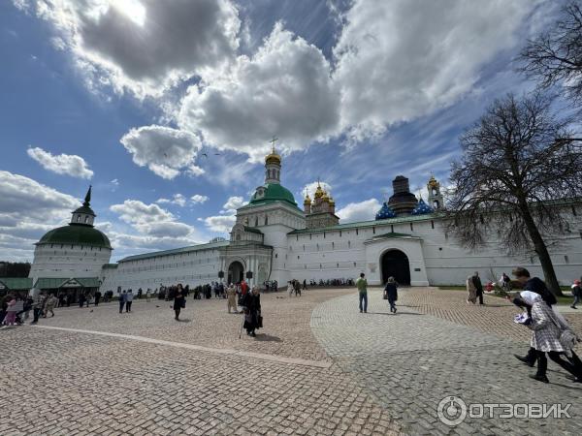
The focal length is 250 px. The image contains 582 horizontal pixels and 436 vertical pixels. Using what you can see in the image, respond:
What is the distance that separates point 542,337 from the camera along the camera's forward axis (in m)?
4.08

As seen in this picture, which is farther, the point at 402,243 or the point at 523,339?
the point at 402,243

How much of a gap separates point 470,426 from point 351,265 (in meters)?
32.7

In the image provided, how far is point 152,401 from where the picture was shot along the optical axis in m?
3.83

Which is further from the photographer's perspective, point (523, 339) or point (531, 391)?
point (523, 339)

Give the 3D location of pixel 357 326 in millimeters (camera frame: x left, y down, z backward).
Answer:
(-2362, 3844, -8805)

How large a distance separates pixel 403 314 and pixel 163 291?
26732mm

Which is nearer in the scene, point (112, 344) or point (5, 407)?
point (5, 407)

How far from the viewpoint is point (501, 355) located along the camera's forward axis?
5375mm

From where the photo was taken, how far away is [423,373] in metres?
4.52

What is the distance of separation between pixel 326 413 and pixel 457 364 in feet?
10.5

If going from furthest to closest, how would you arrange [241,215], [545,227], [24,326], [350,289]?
[241,215]
[350,289]
[545,227]
[24,326]

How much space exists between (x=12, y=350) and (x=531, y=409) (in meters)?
12.3

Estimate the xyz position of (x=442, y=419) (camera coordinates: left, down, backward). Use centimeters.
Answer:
(-193, 255, -314)

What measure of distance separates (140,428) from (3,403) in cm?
289

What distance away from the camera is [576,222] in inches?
958

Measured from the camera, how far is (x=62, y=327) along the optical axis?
36.8 feet

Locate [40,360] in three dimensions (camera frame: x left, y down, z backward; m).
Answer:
(6.28, 3.58, -6.20)

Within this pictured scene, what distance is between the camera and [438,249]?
99.0ft

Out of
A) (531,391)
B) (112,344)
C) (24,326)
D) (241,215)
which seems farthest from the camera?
(241,215)

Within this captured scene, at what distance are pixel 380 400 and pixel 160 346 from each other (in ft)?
20.5

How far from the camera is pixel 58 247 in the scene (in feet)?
169

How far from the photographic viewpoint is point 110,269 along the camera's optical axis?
2210 inches
